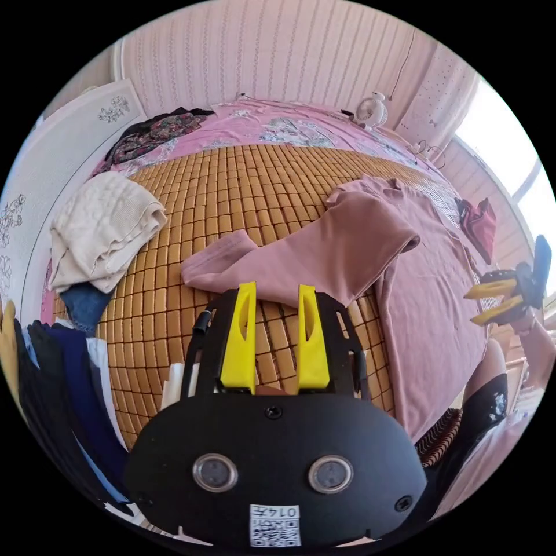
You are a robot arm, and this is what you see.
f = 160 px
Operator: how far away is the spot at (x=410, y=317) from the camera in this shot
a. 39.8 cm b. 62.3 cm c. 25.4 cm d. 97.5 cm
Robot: c
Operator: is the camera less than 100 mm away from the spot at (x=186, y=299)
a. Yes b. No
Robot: b
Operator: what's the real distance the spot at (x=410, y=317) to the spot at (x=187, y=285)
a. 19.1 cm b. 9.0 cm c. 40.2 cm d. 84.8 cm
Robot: c
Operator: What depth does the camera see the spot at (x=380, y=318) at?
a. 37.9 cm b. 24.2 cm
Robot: b
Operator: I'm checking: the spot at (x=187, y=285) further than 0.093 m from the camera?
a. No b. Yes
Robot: b
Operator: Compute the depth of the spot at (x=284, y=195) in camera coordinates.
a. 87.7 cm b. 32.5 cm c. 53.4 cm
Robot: b
